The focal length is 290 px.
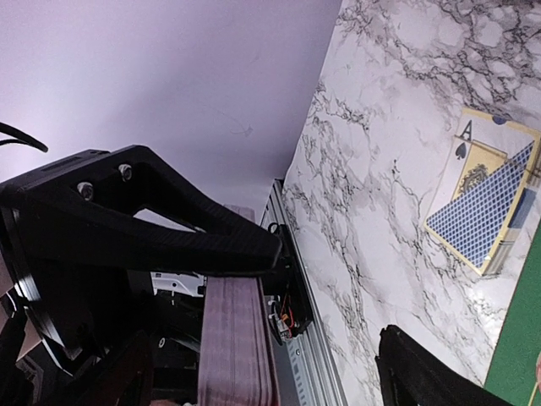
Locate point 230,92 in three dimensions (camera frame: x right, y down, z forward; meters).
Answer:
(-0.058, -0.189, 0.483)

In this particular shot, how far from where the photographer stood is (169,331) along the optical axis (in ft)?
0.454

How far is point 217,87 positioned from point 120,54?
7.09 inches

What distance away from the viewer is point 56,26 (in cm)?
34.0

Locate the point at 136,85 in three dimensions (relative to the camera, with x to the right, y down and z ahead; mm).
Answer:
(-220, -199, 445)

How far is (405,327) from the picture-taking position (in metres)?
0.214

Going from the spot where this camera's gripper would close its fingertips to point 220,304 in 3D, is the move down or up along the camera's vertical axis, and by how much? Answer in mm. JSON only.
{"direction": "up", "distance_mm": 26}

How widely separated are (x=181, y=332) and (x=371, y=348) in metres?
0.204

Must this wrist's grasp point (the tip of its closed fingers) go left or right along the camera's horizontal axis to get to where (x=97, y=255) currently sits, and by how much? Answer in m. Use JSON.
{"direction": "left", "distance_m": 0.048}

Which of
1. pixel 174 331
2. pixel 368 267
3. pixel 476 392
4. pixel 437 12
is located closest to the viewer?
pixel 476 392

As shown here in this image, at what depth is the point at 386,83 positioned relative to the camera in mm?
270

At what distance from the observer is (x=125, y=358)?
7.3 cm

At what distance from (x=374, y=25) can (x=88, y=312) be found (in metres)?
0.380

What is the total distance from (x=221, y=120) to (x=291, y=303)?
1.113ft

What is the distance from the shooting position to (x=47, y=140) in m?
0.478

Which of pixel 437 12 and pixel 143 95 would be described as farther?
pixel 143 95

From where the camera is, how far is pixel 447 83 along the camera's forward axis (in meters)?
0.190

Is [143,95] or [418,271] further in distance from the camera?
[143,95]

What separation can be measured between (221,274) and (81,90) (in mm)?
519

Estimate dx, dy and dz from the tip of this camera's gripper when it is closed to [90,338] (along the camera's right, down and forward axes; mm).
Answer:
(-83, 14, 18)

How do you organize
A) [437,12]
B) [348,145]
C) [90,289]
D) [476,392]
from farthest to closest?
[348,145]
[437,12]
[90,289]
[476,392]

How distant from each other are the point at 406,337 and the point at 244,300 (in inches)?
2.20

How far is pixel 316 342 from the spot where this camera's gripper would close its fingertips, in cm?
31.5

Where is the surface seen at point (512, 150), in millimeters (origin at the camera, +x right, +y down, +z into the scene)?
(140, -29, 120)

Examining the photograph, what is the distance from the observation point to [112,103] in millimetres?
457

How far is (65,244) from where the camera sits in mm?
71

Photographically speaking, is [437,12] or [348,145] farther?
[348,145]
